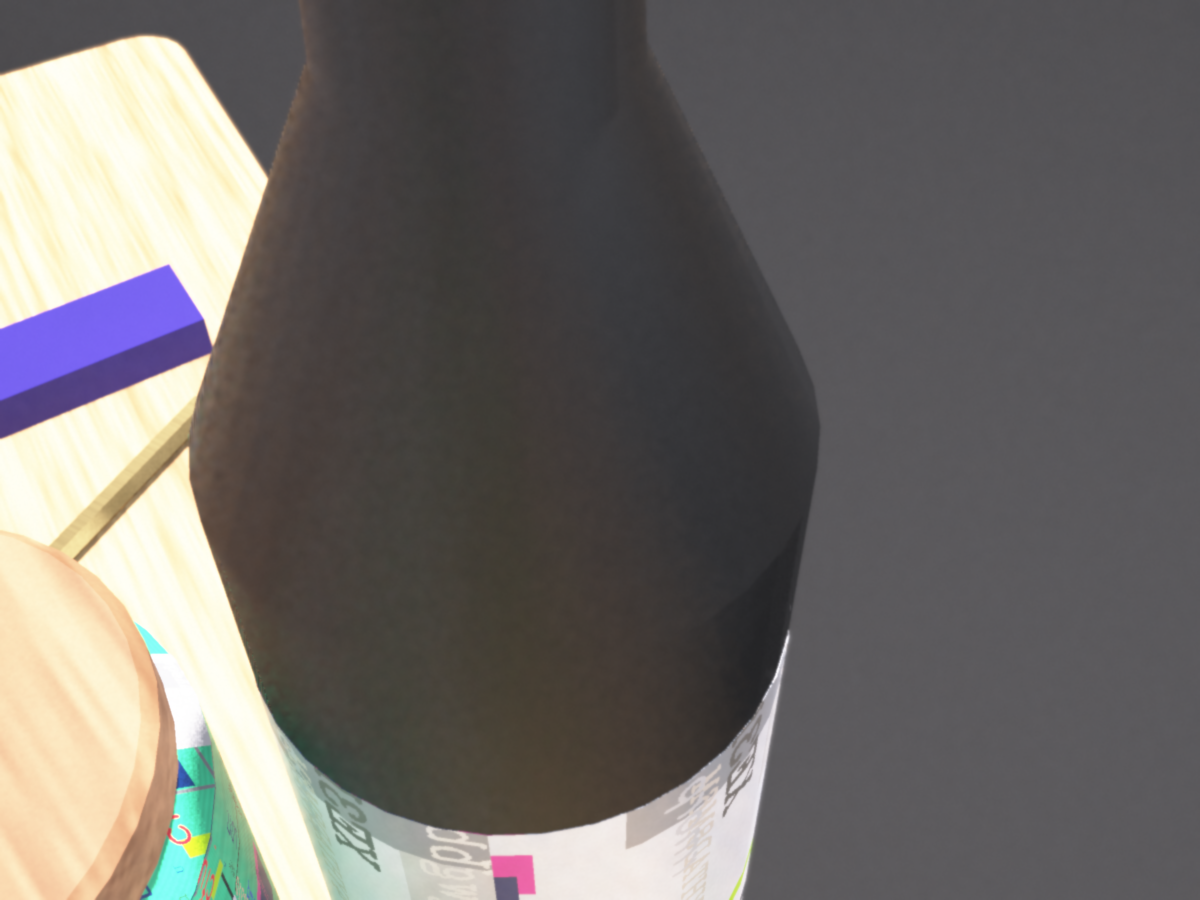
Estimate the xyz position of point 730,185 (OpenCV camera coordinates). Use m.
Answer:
(0.127, -0.258, 1.426)

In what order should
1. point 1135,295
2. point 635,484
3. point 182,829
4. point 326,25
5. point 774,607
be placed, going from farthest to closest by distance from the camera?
point 1135,295, point 182,829, point 774,607, point 635,484, point 326,25

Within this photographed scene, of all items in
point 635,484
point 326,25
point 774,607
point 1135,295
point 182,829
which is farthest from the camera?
point 1135,295

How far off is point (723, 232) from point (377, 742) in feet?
0.230

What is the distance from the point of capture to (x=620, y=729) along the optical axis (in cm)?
16.6

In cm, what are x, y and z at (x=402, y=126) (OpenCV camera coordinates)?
(-1.7, -2.8, 12.7)

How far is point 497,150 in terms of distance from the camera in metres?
0.127

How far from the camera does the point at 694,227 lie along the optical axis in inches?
5.68

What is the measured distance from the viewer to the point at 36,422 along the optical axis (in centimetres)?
42.2

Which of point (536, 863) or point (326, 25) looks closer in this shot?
point (326, 25)

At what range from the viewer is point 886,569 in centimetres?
113.0

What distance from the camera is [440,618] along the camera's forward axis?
15.0 centimetres

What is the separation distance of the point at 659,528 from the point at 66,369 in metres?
0.313

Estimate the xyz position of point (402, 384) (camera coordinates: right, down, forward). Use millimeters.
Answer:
(-19, -6, 139)

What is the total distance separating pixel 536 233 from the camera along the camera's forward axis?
13.2 centimetres

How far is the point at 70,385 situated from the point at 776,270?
3.251 ft

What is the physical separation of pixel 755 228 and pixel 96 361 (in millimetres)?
1026

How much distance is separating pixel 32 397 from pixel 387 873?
0.264 metres

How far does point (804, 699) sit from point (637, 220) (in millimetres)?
952

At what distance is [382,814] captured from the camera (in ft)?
0.602

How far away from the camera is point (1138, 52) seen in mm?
1567

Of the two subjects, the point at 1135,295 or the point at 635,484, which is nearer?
the point at 635,484

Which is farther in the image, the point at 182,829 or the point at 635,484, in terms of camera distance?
the point at 182,829
